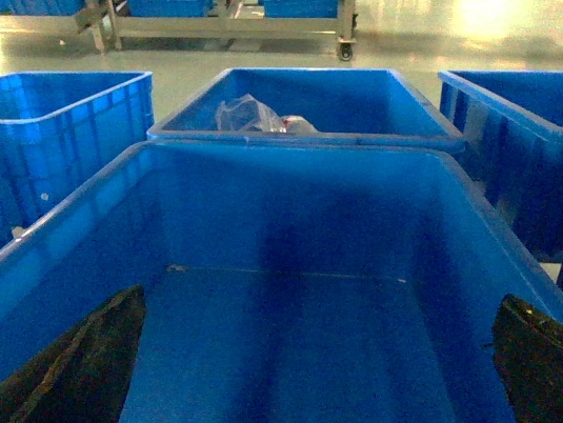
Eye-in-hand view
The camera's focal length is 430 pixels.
1. Of the point at (68, 344) and the point at (481, 141), which is a longer way from the camera?
(A) the point at (481, 141) (B) the point at (68, 344)
A
2. The point at (41, 87) vs the point at (553, 247): is the first one farther from the camera?
(A) Yes (B) No
A
3. The empty bin seen at (294, 226): how much farther than the point at (9, 294)?
(A) 0.23 meters (B) 0.14 meters (C) 0.05 meters (D) 0.09 meters
A
4. Which is more close to camera, the point at (496, 343) or the point at (450, 73)?
(A) the point at (496, 343) (B) the point at (450, 73)
A
